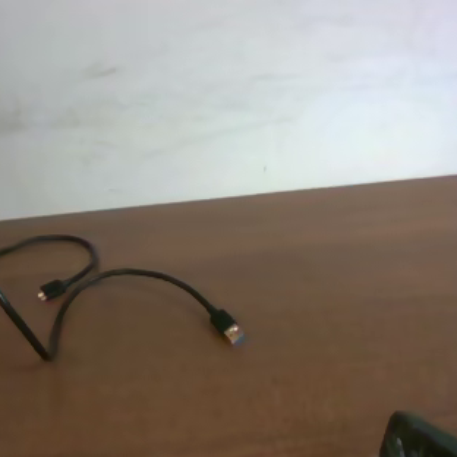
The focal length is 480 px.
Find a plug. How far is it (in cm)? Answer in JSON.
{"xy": [223, 321], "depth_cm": 38.6}
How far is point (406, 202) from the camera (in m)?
0.56
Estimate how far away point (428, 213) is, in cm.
53.4
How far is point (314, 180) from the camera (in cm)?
61.8
